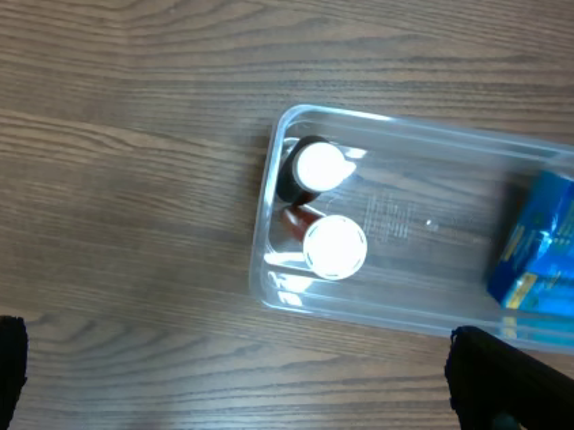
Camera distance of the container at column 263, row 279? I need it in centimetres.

37.3

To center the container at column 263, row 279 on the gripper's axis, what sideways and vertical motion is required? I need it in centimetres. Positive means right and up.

[2.3, -16.2]

